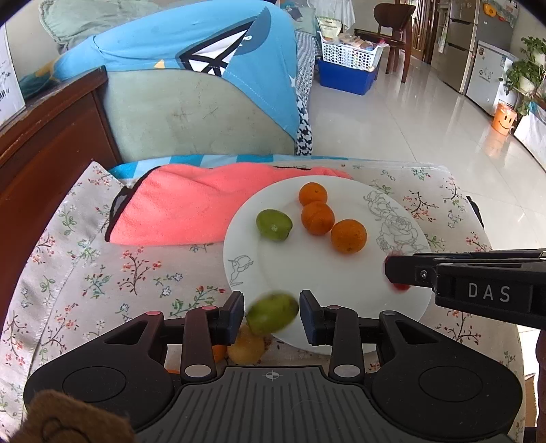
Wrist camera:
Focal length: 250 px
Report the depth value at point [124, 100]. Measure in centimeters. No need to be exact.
Approx. 32 cm

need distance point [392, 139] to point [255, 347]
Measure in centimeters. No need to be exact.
Approx. 120 cm

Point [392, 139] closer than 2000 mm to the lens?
Yep

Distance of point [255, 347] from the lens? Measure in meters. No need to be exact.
Approx. 0.17 m

